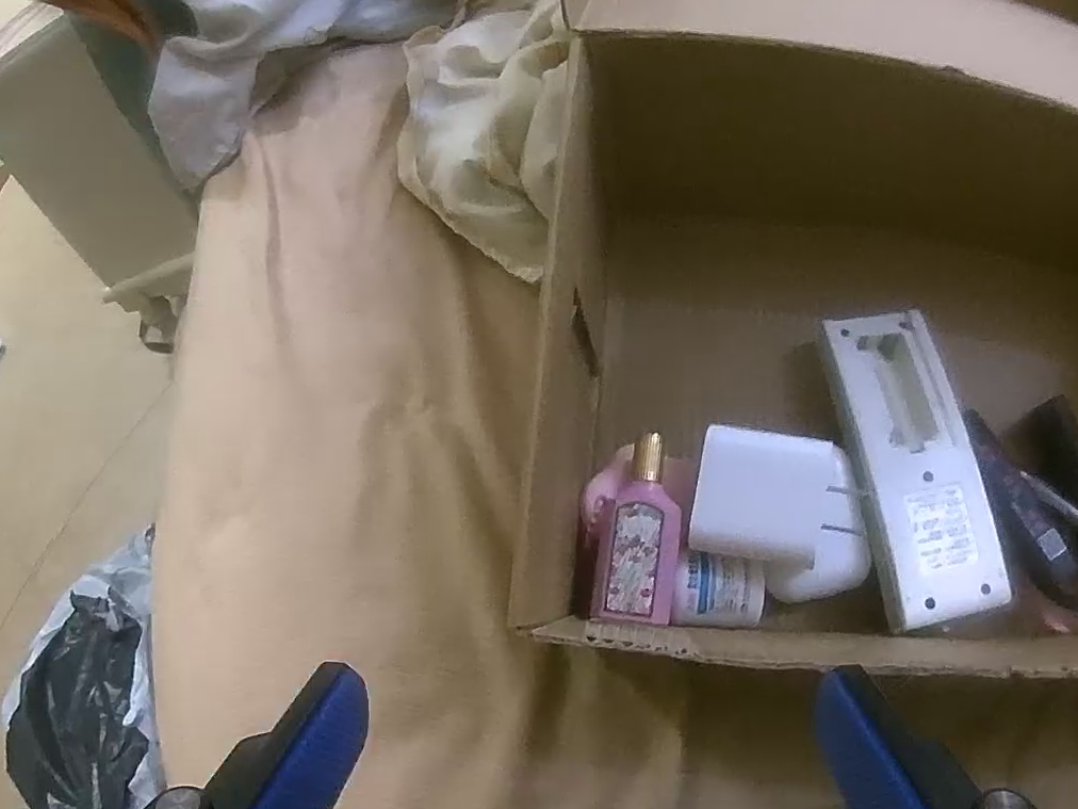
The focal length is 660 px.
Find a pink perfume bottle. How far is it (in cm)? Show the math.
Pixel: (642, 521)
Opposite edges: (601, 524), (680, 531)
Apparent span = sqrt((680 - 601)^2 + (531 - 524)^2) = 79 px
Physical span ≈ 2.5 cm
Distance from the camera = focal length * physical span / apparent span = 660 * 2.5 / 79 = 20.9 cm
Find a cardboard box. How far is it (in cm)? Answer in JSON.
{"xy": [838, 98], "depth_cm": 18.5}
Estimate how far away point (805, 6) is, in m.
0.186
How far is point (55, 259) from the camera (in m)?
1.053
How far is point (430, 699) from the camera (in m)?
0.223
